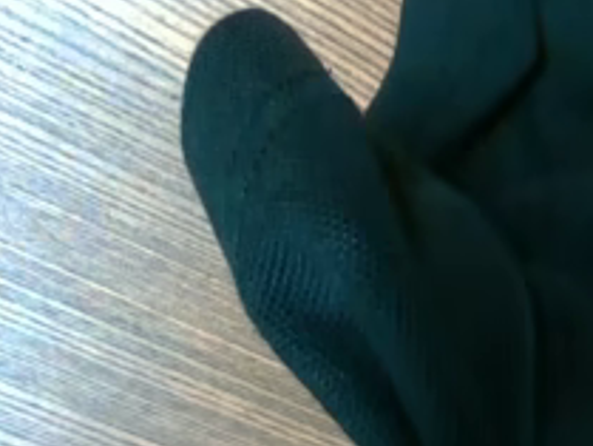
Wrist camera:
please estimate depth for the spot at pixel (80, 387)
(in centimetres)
About 26.6 cm.
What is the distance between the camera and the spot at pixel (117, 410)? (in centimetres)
Maybe 26.7 cm.
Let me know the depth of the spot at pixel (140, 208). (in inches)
Depth: 10.0 in.
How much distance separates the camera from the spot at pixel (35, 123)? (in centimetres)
Somewhere near 25.0 cm.
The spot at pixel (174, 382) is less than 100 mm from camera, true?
no
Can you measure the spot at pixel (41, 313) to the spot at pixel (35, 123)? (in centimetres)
Somewhere around 5.1 cm.
